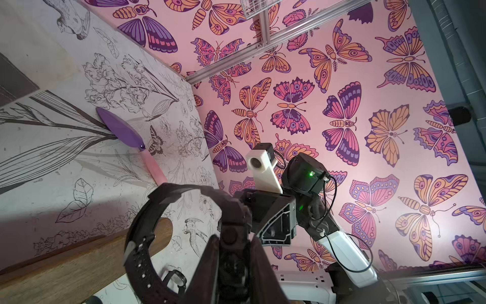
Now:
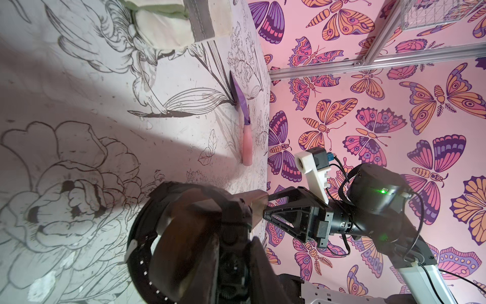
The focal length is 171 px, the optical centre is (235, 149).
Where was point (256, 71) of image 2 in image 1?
[157, 87]
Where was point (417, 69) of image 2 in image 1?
[308, 36]
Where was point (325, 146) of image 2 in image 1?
[258, 129]
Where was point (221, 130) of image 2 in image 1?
[100, 172]
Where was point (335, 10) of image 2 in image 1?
[208, 7]
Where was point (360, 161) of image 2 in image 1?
[289, 132]
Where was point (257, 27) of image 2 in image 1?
[143, 44]
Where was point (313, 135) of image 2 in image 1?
[245, 123]
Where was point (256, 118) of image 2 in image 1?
[173, 132]
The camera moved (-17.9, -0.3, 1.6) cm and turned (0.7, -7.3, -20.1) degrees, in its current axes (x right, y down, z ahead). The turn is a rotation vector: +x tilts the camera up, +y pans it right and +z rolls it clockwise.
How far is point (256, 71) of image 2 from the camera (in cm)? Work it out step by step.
In image 1: (157, 87)
Lens distortion: small, but non-square pixels can throw off triangulation
Depth ≈ 56.9 cm
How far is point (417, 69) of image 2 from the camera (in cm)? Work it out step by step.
In image 1: (308, 36)
Lens distortion: small, but non-square pixels can throw off triangulation
Depth ≈ 67.6 cm
